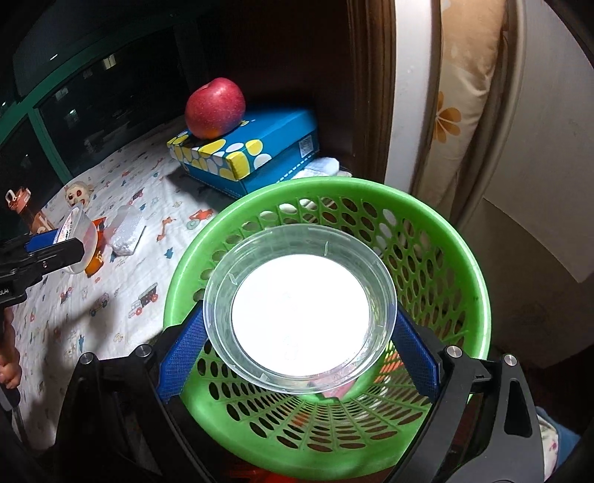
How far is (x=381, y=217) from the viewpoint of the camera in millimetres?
238

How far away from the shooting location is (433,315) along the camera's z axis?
0.659ft

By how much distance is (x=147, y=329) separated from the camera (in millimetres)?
203

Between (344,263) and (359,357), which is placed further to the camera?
(344,263)

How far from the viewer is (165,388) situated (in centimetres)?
5.7

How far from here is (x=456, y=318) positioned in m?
0.158

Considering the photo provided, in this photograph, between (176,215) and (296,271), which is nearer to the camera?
(296,271)

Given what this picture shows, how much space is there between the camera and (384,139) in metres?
0.314

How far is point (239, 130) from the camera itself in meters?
0.284

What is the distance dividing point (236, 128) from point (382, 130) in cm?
21.4

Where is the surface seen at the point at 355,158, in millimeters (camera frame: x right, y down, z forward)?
(84, -120, 318)

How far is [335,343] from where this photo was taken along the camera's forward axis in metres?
0.104

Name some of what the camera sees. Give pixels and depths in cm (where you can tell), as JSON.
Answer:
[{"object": "clear plastic lid", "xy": [299, 316]}, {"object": "basket", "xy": [438, 230], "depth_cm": 18.8}]

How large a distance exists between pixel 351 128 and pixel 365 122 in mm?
22

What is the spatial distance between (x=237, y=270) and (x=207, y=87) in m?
0.264

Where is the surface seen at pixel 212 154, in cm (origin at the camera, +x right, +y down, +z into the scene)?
(-10.4, -10.3, 25.0)

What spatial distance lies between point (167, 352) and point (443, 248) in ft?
0.730

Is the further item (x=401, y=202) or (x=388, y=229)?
(x=388, y=229)
